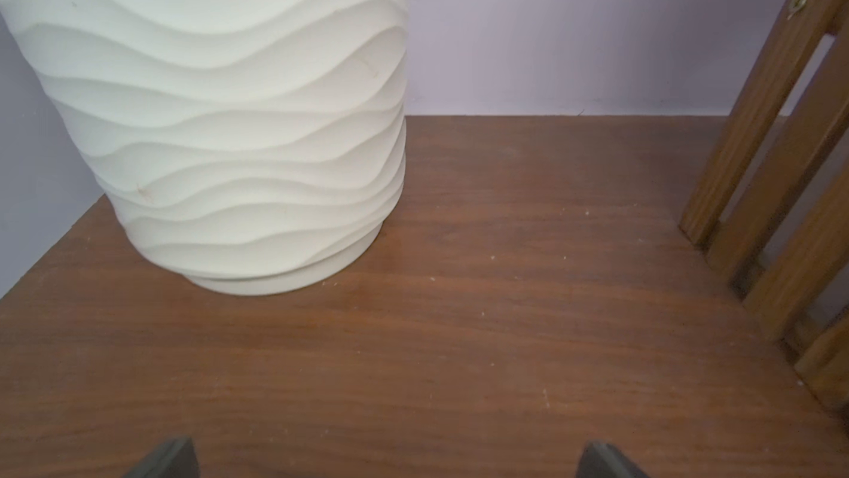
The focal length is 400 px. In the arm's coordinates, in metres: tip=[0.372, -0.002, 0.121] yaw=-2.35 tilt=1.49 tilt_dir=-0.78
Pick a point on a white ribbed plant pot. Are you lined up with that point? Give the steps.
White ribbed plant pot: pixel (231, 103)
Spot straight below the gripper: below the image
Gap right in the image ≈ -0.065 m
Gap up in the image ≈ 0.121 m
Image right, in the arm's axes = (cos(yaw), sin(yaw)) = (cos(-2.35), sin(-2.35)) = (-0.703, -0.711)
Image up, in the arm's axes = (-sin(yaw), cos(yaw)) = (0.711, -0.703)
Move = gap right · image right + gap up · image up = -0.065 · (-0.703, -0.711) + 0.121 · (0.711, -0.703) = (0.132, -0.039) m
Goal = tip + move = (0.372, -0.002) + (0.132, -0.039) = (0.504, -0.041) m
Distance to move = √(0.132² + (-0.039)²) = 0.138 m
Lined up (within 0.02 m)? 0.138 ≥ 0.02, so no
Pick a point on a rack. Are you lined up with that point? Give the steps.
Rack: pixel (847, 192)
Spot straight below the gripper: below the image
Gap right in the image ≈ 0.214 m
Gap up in the image ≈ 0.108 m
Image right, in the arm's axes = (cos(yaw), sin(yaw)) = (cos(-2.35), sin(-2.35)) = (-0.703, -0.711)
Image up, in the arm's axes = (-sin(yaw), cos(yaw)) = (0.711, -0.703)
Move = gap right · image right + gap up · image up = 0.214 · (-0.703, -0.711) + 0.108 · (0.711, -0.703) = (-0.074, -0.228) m
Goal = tip + move = (0.372, -0.002) + (-0.074, -0.228) = (0.298, -0.230) m
Distance to move = √((-0.074)² + (-0.228)²) = 0.240 m
Lined up (within 0.02 m)? 0.240 ≥ 0.02, so no
